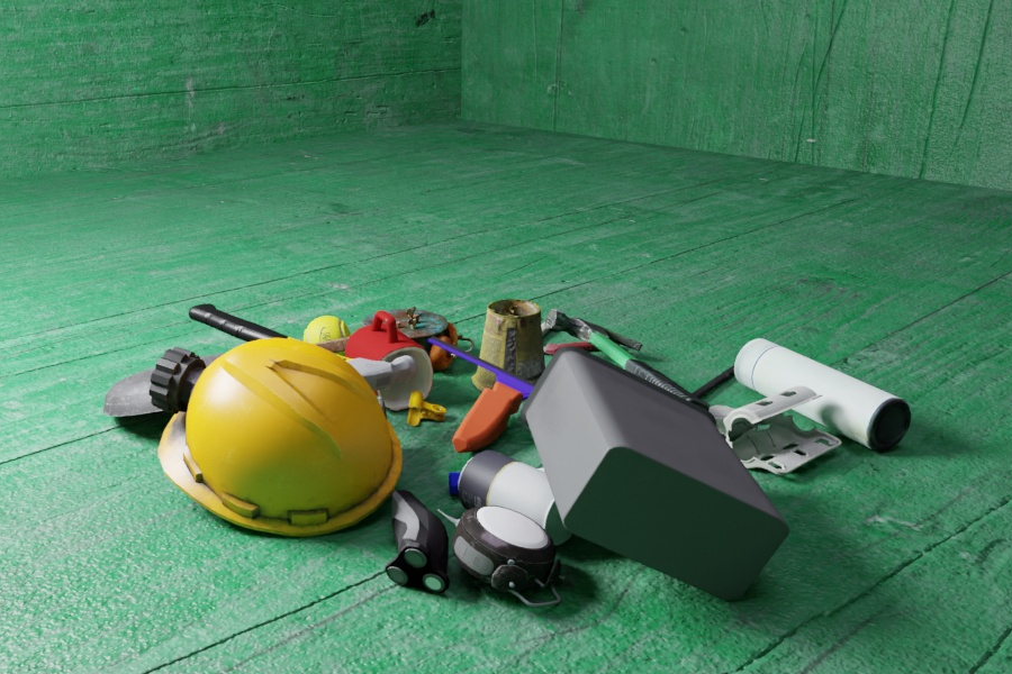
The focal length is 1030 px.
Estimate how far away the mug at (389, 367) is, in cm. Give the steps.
Opposite edges: (366, 324), (421, 399)
Real span across the line of sight ≈ 11.6 cm
Span in the image = √((421 - 366)² + (399 - 324)²) = 93 px
Distance from the camera = focal length × real span / span in the image = 1030 × 11.6 / 93 = 128.5 cm
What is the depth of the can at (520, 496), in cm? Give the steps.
Opposite edges: (448, 483), (570, 534)
Real span across the line of sight ≈ 12.7 cm
Span in the image = √((570 - 448)² + (534 - 483)²) = 132 px
Distance from the camera = focal length × real span / span in the image = 1030 × 12.7 / 132 = 99.1 cm
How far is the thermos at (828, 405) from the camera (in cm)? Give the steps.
Opposite edges: (737, 353), (906, 433)
Real span across the line of sight ≈ 22.5 cm
Span in the image = √((906 - 737)² + (433 - 353)²) = 187 px
Distance from the camera = focal length × real span / span in the image = 1030 × 22.5 / 187 = 123.9 cm
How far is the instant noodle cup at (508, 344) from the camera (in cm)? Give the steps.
Opposite edges: (492, 302), (492, 386)
Real span across the line of sight ≈ 10.9 cm
Span in the image = 386 - 302 = 84 px
Distance from the camera = focal length × real span / span in the image = 1030 × 10.9 / 84 = 133.7 cm
